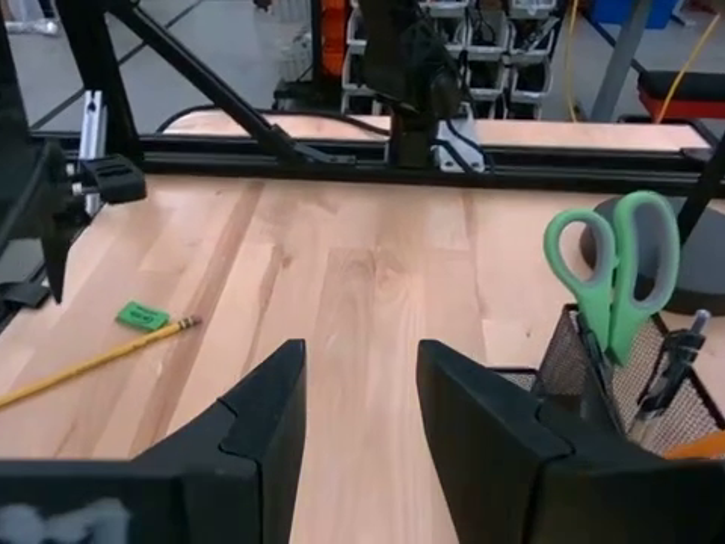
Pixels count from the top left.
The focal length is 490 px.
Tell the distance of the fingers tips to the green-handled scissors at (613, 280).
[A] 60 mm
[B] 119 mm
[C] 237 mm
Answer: C
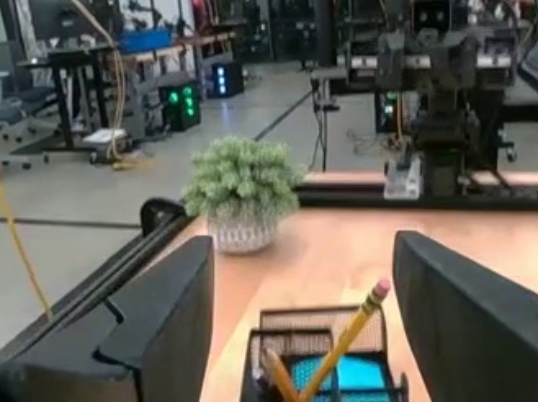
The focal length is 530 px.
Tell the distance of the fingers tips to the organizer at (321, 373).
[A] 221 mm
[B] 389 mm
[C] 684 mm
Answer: A
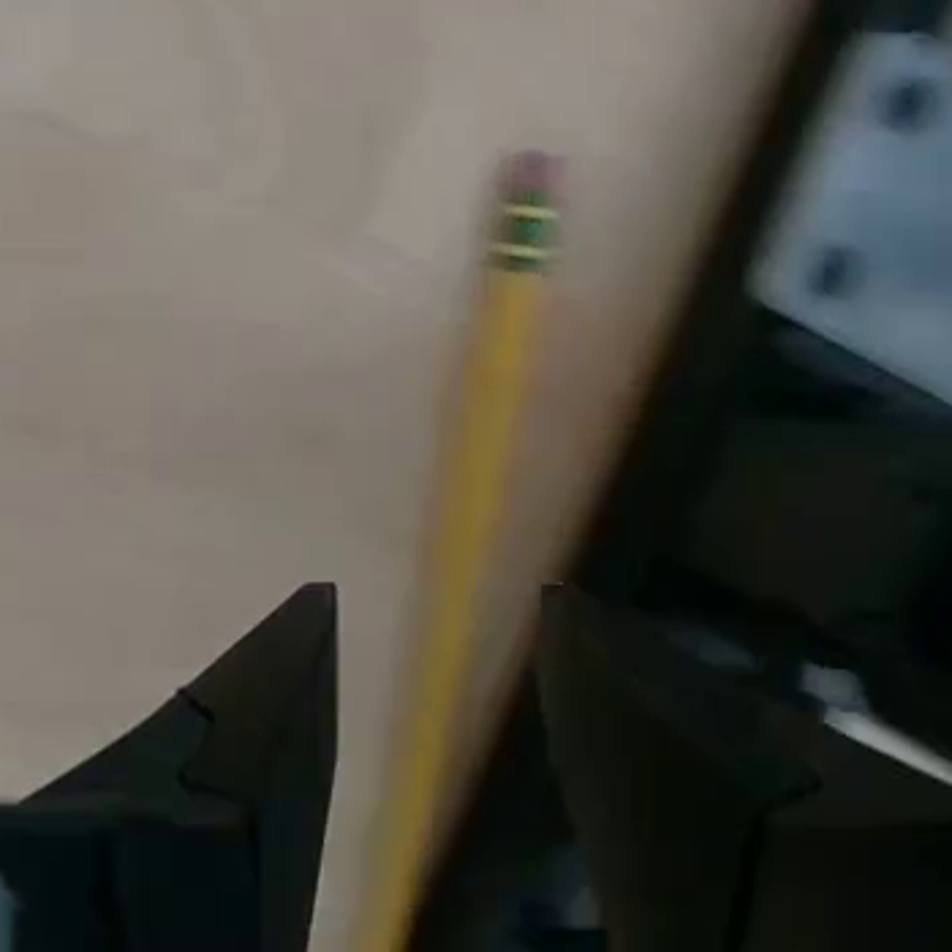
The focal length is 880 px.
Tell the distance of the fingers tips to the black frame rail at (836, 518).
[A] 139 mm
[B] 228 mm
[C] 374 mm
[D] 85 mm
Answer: D
